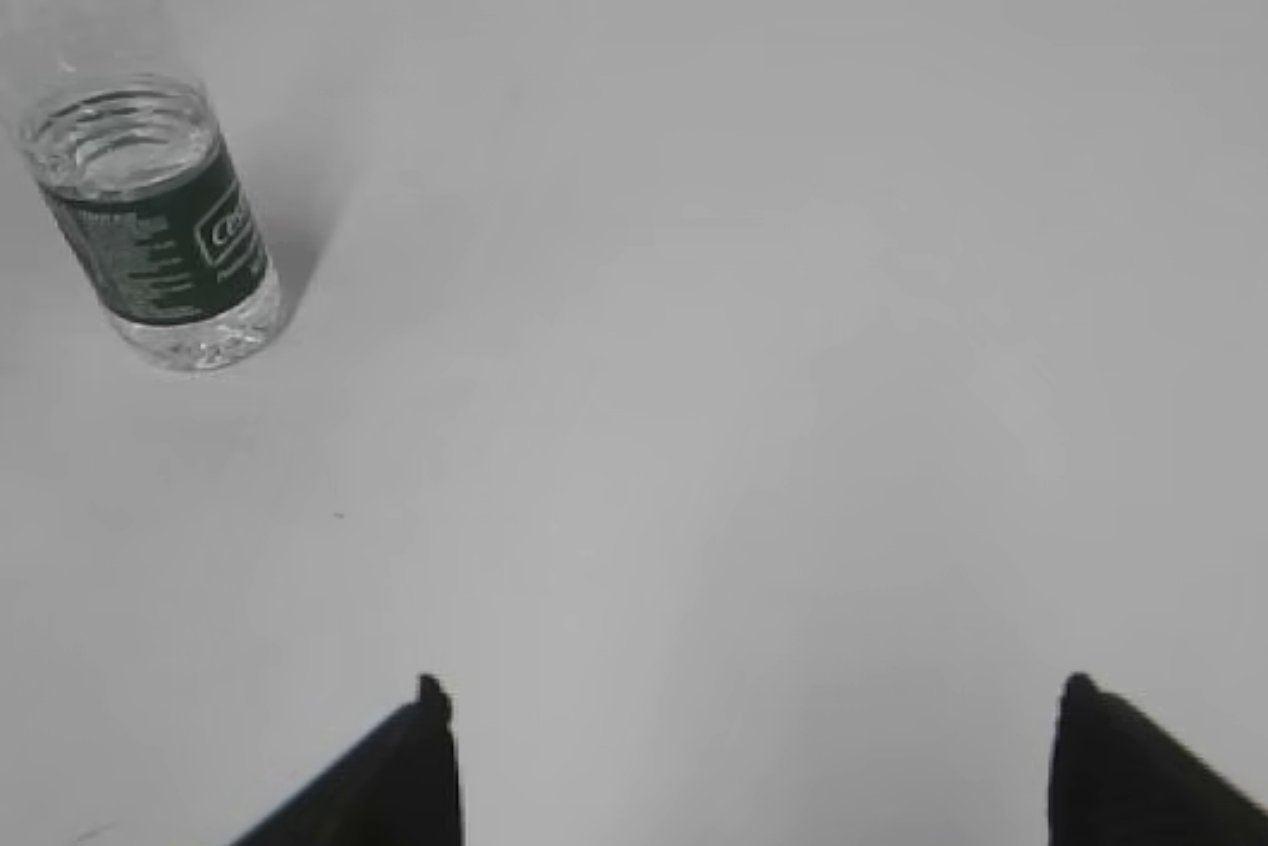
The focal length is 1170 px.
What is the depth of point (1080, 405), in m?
0.446
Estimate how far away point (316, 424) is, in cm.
41.7
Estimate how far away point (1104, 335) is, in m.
0.468
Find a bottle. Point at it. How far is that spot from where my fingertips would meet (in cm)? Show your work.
Where the fingertips would meet: pixel (758, 776), depth ~ 12.1 cm
Bottle: pixel (103, 101), depth ~ 35.0 cm
Forward = object depth - fingertip depth = 35.0 - 12.1 = 22.9 cm
Right of the fingertips ~ -19.6 cm
Down from the fingertips ~ -15.2 cm
Distance = sqrt(forward**2 + right**2 + down**2) = sqrt(22.9**2 + (-19.6)**2 + (-15.2)**2) = 33.8 cm
